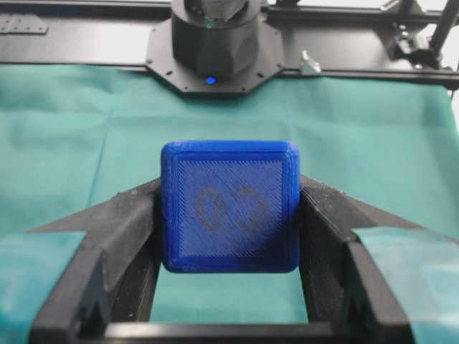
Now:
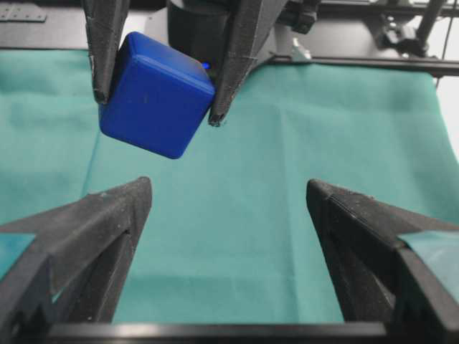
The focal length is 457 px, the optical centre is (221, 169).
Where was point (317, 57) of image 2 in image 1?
[327, 70]
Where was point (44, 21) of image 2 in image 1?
[45, 33]
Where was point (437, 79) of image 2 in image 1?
[452, 92]
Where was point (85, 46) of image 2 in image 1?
[87, 60]
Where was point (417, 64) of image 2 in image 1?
[430, 77]
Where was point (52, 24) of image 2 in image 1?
[53, 37]
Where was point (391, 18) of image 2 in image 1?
[403, 26]
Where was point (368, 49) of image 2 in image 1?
[380, 60]
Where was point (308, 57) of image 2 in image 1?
[318, 70]
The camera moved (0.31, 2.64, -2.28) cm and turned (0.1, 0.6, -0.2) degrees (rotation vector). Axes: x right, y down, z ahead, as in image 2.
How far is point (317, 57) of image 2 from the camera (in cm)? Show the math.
Match in image 1: (327, 70)
Lens distortion: small
Corrected for the turn = (327, 70) rotated by (-0.1, -0.6, 0.2) degrees = (322, 71)
Parallax in y = 71 - 57 = 14 px
Pixels from centre = 71 - 169 = -98 px
Depth = (focal length * move down - pixels from centre * move ahead) / parallax = (457 * 2.64 - (-98) * (-2.28)) / 14 = (1206.48 - 223.44) / 14 = 983.04 / 14 = 70.2 cm
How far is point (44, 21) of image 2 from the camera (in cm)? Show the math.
Match in image 1: (45, 33)
Lens distortion: small
Corrected for the turn = (45, 33) rotated by (-0.1, -0.6, 0.2) degrees = (40, 33)
Parallax in y = 33 - 21 = 12 px
Pixels from centre = 33 - 169 = -136 px
Depth = (focal length * move down - pixels from centre * move ahead) / parallax = (457 * 2.64 - (-136) * (-2.28)) / 12 = (1206.48 - 310.08) / 12 = 896.4 / 12 = 74.7 cm
